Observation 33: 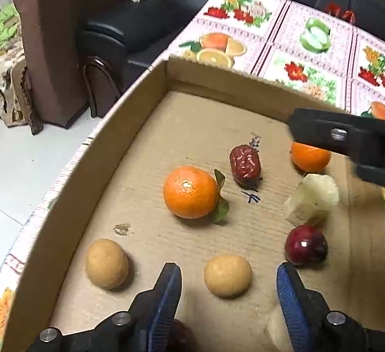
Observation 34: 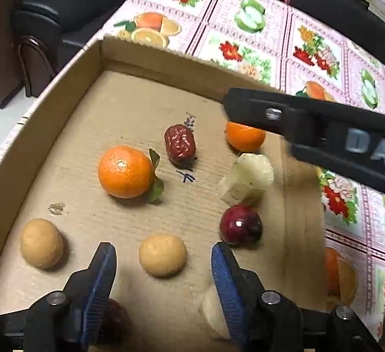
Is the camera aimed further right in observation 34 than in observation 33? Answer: yes
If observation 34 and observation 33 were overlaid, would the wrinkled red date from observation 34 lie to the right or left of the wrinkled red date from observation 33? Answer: left
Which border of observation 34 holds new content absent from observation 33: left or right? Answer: right
